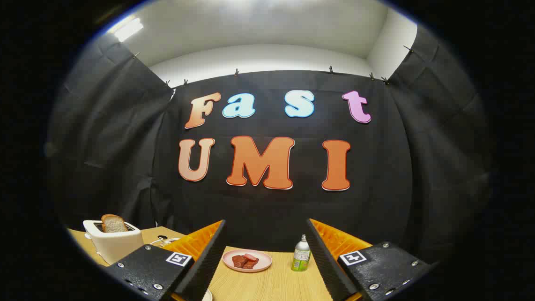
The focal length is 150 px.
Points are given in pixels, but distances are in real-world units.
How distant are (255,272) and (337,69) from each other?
5.389ft

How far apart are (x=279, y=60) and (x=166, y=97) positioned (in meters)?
1.271

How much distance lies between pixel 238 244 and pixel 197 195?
428 millimetres

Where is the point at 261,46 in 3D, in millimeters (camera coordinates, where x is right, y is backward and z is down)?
(-80, -1597, -1592)

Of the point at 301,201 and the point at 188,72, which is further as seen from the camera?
the point at 188,72

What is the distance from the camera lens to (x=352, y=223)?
0.631 meters

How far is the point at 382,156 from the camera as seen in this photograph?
72.0 centimetres

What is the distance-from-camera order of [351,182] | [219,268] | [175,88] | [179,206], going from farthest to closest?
[175,88] > [179,206] > [351,182] > [219,268]

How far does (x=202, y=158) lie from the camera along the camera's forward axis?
92.9cm

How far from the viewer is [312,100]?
36.72 inches

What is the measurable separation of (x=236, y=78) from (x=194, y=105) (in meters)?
0.440

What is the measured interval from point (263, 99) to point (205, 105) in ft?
1.529

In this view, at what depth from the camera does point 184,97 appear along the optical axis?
122.9 cm

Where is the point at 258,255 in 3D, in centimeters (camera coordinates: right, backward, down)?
(-4.0, -50.2, 50.6)

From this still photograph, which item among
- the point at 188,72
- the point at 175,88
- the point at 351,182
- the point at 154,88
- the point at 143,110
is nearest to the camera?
the point at 351,182

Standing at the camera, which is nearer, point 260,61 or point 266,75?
point 266,75

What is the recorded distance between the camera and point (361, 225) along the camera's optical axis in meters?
0.615

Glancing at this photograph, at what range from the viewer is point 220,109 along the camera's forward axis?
1.060 metres

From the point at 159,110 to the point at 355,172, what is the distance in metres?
1.632

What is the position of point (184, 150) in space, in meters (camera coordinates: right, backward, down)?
(-0.601, -0.994, -0.006)

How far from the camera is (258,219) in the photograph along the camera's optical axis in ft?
2.389

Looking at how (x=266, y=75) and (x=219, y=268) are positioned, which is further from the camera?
(x=266, y=75)

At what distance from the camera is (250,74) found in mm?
1159
